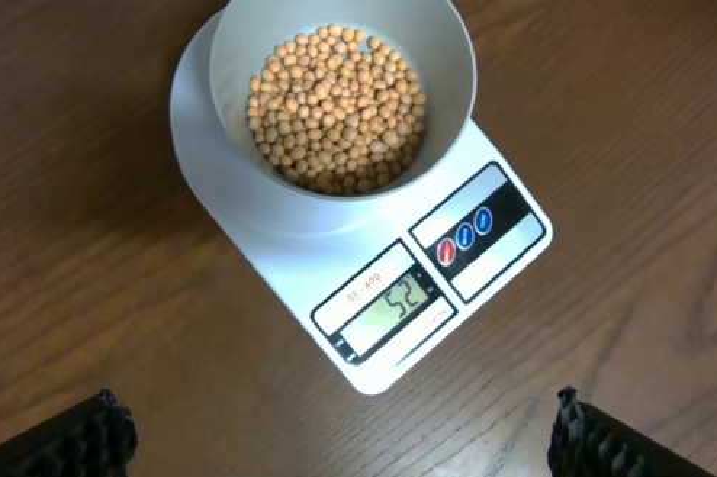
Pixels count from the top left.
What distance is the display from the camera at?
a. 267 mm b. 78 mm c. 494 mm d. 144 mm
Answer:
a
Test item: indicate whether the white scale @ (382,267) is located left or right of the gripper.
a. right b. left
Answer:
a
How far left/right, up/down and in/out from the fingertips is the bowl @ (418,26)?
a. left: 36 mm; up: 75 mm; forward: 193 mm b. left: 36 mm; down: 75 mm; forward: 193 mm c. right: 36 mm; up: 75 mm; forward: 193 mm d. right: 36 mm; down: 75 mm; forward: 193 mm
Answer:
c
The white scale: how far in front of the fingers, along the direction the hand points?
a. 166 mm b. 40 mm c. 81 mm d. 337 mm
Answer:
a
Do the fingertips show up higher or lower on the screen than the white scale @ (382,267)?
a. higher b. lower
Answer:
b
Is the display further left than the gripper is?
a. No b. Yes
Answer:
a
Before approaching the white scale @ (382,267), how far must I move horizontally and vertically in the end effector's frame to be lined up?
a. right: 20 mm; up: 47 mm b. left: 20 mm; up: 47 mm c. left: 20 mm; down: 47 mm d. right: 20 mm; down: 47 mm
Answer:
d
